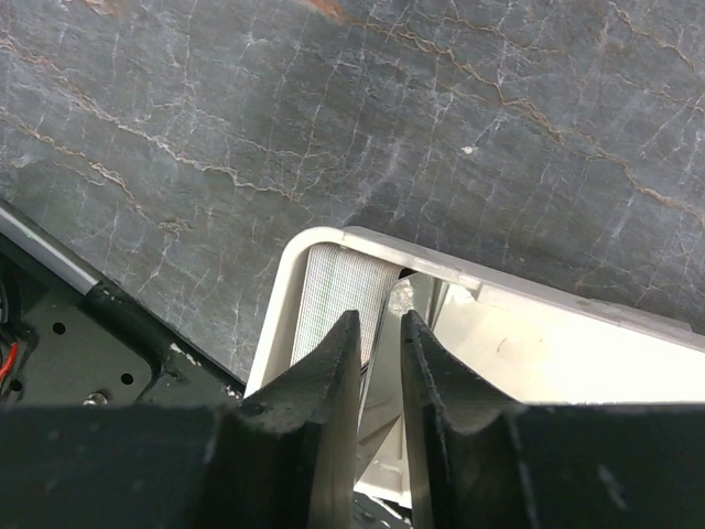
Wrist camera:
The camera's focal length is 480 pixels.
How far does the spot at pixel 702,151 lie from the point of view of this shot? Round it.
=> Approximately 21 cm
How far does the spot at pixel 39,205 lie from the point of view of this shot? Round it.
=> Approximately 24 cm
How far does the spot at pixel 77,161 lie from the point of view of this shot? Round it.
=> Approximately 23 cm
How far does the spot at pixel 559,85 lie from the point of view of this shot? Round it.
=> Approximately 21 cm
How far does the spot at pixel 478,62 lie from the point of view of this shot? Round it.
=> Approximately 21 cm
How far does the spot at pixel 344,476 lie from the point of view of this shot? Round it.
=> Approximately 10 cm
